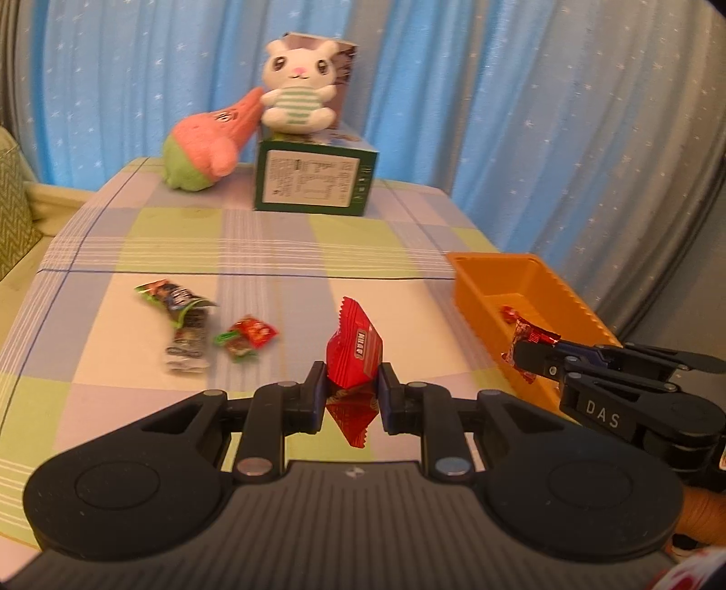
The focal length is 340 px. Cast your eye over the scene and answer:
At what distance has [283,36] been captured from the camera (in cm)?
49.6

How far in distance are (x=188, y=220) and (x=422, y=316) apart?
387 mm

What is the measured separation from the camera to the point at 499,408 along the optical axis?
0.085 m

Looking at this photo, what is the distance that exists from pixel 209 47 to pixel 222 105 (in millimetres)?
182

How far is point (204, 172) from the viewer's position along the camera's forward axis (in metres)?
0.529

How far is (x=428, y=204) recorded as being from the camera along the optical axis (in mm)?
756

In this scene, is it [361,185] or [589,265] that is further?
[589,265]

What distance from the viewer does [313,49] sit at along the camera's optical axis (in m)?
0.497

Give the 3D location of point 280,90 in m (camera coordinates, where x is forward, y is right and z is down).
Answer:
(0.484, -0.121, -0.326)

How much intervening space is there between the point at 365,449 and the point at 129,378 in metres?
0.234

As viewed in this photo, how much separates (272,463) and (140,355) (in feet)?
1.009

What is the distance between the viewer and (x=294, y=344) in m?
0.360

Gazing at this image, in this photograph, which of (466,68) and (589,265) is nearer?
(466,68)

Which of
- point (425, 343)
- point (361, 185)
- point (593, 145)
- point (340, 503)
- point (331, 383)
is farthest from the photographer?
point (593, 145)

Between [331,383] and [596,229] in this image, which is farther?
[596,229]

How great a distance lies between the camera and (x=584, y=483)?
0.046 m

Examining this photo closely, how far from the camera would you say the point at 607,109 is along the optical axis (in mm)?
696

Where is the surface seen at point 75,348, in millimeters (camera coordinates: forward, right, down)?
(268, -298, 65)

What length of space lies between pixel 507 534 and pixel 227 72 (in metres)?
1.003

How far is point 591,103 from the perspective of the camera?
0.703 meters

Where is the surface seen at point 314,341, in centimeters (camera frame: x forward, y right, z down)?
(36.9, -4.3, 5.9)

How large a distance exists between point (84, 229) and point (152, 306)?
232mm

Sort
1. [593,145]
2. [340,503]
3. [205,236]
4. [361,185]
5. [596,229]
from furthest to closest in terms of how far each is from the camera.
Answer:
[596,229]
[593,145]
[361,185]
[205,236]
[340,503]
